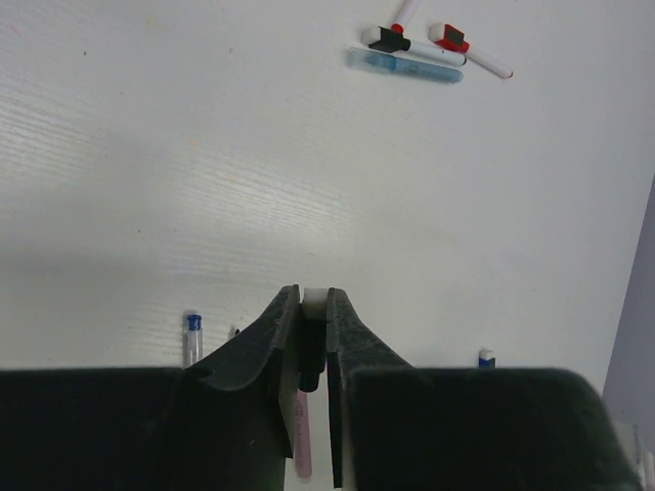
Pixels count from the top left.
> What's the difference between how far the spot at column 321, row 250 is and how far the spot at column 217, row 235 is from the camera? Roughly is fine.
45 millimetres.
> What's the depth to the spot at column 195, row 118? Roughly is fine.
229 millimetres.
> Find the distance between the spot at column 620, row 67 and the camera. Roughly is fine.
525 millimetres.
